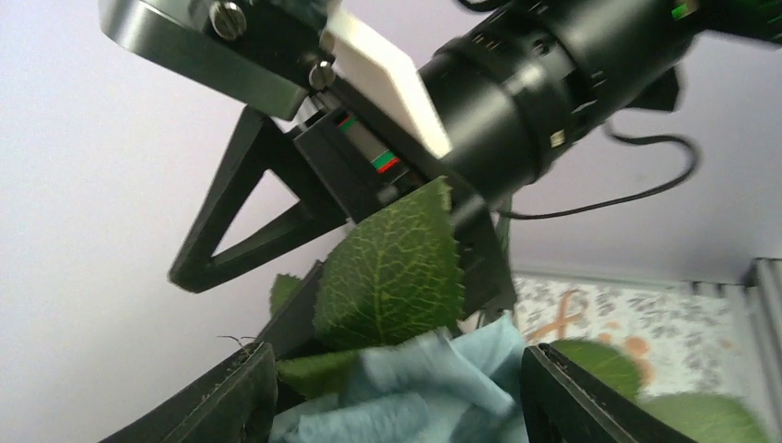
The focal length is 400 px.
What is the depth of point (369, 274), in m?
0.088
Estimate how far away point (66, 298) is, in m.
0.471
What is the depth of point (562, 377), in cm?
7.4
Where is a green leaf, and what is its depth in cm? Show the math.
Position in the image: (389, 295)
Edges: (376, 213), (394, 345)
Size in pixels = √((394 − 376)² + (345 − 213)²) = 133 px
Real size ≈ 3.0 cm
Depth = focal length × real size / size in pixels = 400 × 3.0 / 133 = 9.0 cm
